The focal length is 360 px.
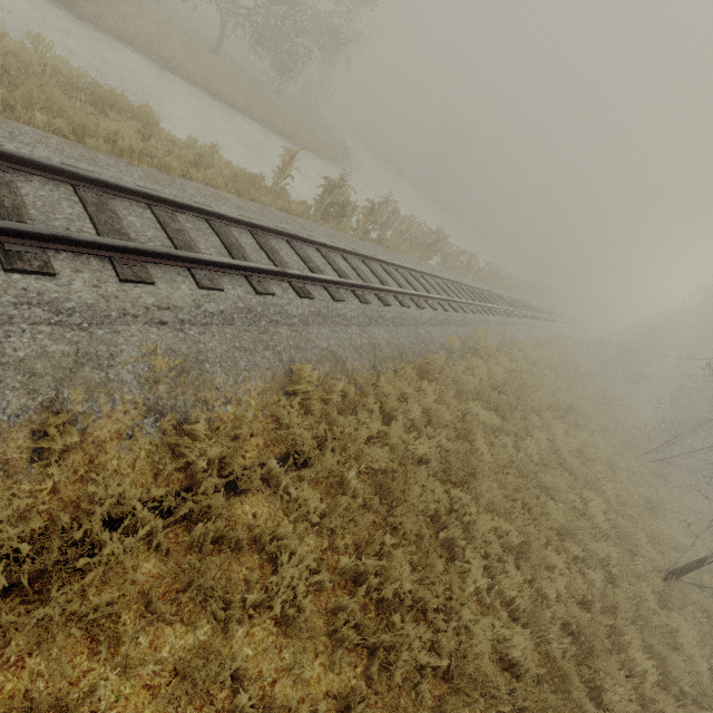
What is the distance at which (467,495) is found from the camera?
5.95 meters

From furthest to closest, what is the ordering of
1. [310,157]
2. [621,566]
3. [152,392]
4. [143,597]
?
[310,157] → [621,566] → [152,392] → [143,597]

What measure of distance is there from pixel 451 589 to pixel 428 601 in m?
0.77

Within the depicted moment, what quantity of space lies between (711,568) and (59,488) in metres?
16.6

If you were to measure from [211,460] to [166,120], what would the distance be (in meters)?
12.2

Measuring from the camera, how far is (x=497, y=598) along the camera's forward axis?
5.09 m

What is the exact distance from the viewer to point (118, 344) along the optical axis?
3.81 m

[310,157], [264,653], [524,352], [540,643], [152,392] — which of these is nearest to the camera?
[264,653]

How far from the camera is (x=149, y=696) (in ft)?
8.49

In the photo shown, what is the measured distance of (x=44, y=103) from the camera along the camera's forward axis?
6.46 meters

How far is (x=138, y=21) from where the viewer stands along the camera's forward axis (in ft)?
52.6

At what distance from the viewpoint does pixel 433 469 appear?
6277 mm

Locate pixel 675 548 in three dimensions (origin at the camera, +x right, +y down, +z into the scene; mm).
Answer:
(9037, 5441, 10094)

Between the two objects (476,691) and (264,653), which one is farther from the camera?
(476,691)

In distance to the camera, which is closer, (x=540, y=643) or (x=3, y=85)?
(x=540, y=643)

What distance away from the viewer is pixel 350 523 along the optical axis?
15.3 feet

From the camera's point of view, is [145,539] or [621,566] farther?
[621,566]

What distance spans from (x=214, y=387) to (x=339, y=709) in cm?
336

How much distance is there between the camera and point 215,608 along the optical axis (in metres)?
3.04

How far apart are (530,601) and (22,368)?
6.78 meters
